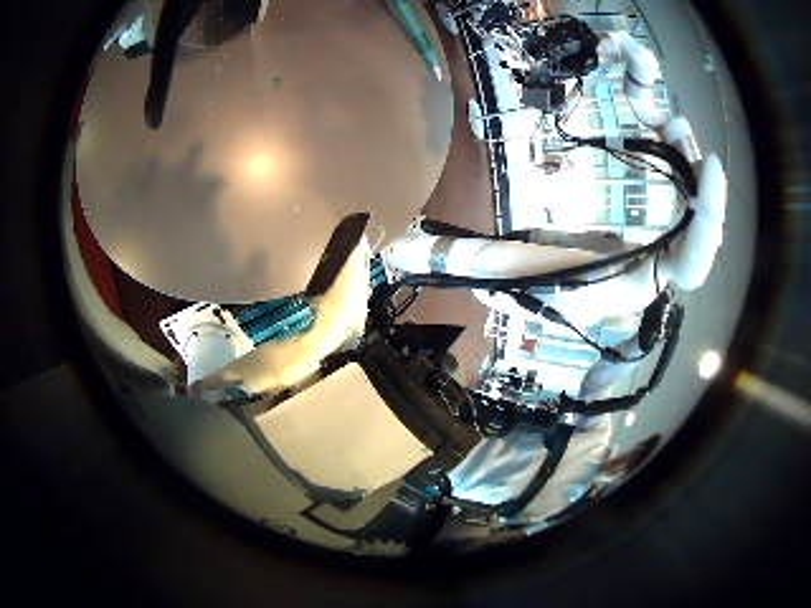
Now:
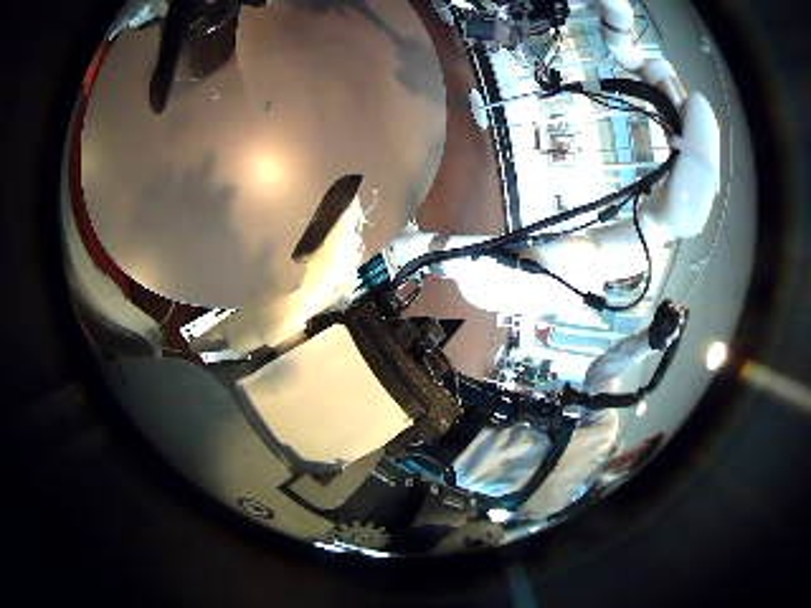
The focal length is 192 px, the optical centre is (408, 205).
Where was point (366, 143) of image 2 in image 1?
[374, 136]
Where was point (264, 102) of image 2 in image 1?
[272, 77]
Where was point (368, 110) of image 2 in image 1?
[379, 103]
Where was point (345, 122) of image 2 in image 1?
[356, 112]
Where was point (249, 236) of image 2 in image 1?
[242, 224]
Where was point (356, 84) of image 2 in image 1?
[368, 75]
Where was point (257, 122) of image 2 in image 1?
[263, 100]
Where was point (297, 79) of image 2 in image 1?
[310, 62]
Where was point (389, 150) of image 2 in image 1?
[396, 146]
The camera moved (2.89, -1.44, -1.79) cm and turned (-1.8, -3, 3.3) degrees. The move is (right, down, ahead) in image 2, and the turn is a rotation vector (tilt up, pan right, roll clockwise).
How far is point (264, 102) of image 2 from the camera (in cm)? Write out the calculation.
Match in image 1: (272, 77)
Lens distortion: too large to triangulate
Depth ≈ 21.7 cm
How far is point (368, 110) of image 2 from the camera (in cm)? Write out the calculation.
Match in image 1: (379, 103)
Lens distortion: too large to triangulate
Depth ≈ 34.8 cm
